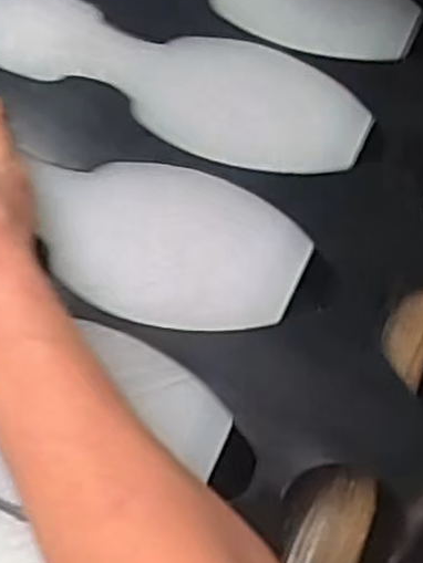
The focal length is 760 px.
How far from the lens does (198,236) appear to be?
448 millimetres

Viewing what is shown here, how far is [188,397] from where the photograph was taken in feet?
1.341

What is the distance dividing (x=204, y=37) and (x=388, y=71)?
4.99 inches

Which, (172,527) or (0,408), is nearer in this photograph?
(172,527)

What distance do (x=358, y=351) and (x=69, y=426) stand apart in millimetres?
184

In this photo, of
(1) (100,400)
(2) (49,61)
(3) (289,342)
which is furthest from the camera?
(2) (49,61)

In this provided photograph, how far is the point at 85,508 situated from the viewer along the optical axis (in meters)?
0.308

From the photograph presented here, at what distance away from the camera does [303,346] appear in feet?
1.412

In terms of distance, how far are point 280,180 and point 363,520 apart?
19.0 centimetres

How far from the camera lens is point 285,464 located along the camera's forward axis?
409 mm

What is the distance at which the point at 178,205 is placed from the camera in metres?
0.450

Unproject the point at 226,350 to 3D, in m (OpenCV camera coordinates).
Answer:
(0.007, 0.036, 0.421)

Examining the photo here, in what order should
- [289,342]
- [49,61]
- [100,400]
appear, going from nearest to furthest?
[100,400], [289,342], [49,61]

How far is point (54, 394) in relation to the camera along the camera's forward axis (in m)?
0.330

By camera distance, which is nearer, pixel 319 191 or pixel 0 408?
pixel 0 408

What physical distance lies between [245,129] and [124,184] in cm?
8.3

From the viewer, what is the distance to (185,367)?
41.5 cm

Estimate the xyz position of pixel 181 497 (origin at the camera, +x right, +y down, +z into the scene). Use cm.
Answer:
(-1.3, 8.2, 31.3)

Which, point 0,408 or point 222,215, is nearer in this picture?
point 0,408

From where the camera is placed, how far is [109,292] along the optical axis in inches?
16.69

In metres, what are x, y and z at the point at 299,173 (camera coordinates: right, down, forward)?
(0.054, -0.067, 0.470)

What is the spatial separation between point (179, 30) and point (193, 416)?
25.3 cm

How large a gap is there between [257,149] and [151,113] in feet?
0.230
